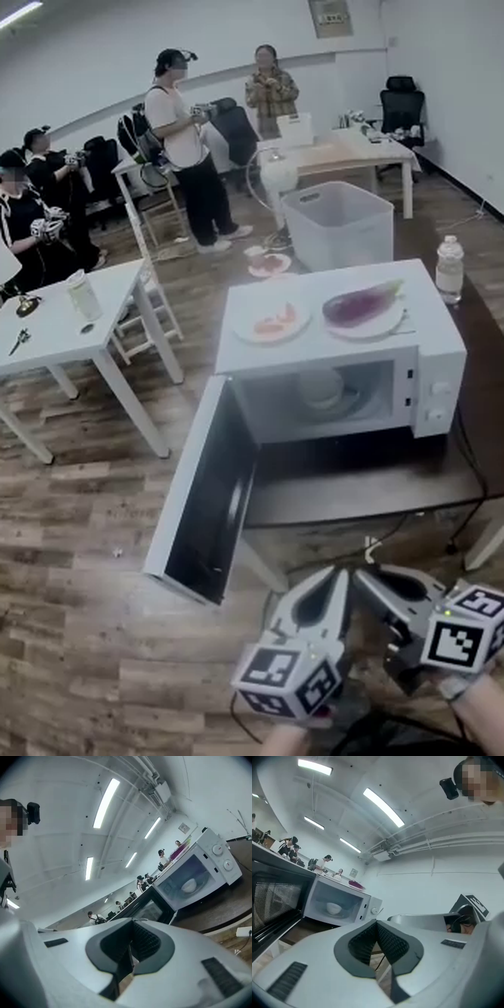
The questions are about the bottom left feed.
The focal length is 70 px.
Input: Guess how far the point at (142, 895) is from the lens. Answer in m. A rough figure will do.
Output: Somewhere near 0.40 metres.
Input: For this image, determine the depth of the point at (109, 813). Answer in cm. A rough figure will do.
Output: About 203 centimetres.
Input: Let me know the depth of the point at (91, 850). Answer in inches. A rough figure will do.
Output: About 117 inches.
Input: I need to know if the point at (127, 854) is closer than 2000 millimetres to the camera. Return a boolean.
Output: false
